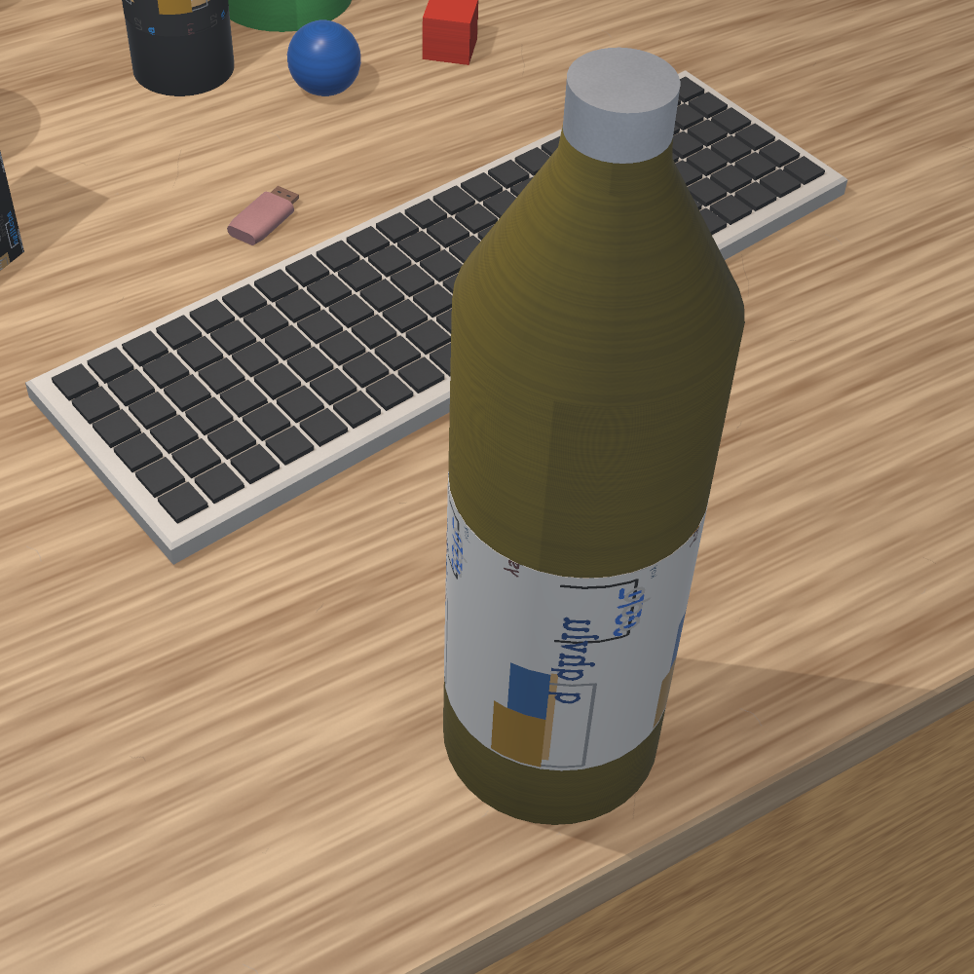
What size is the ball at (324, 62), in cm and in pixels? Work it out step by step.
Actual size ≈ 4.2 cm
Endpoints: (324, 20), (324, 95)
Size in pixels = 95 − 20 = 75 px
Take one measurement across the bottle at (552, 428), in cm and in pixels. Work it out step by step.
Actual size ≈ 8.4 cm
Endpoints: (450, 408), (715, 462)
Size in pixels = √((715 − 450)² + (462 − 408)²) = 270 px
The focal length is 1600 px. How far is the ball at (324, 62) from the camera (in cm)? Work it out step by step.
Distance = focal length × actual size / size in pixels = 1600 × 4.2 / 75 = 89.6 cm
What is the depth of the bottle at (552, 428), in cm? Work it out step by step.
Distance = focal length × actual size / size in pixels = 1600 × 8.4 / 270 = 49.8 cm
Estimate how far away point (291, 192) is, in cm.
87.1
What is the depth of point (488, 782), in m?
0.619
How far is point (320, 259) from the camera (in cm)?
82.2
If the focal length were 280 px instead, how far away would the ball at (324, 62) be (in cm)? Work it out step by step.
Distance = focal length × actual size / size in pixels = 280 × 4.2 / 75 = 15.7 cm
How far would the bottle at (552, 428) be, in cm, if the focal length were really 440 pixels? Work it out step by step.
Distance = focal length × actual size / size in pixels = 440 × 8.4 / 270 = 13.7 cm
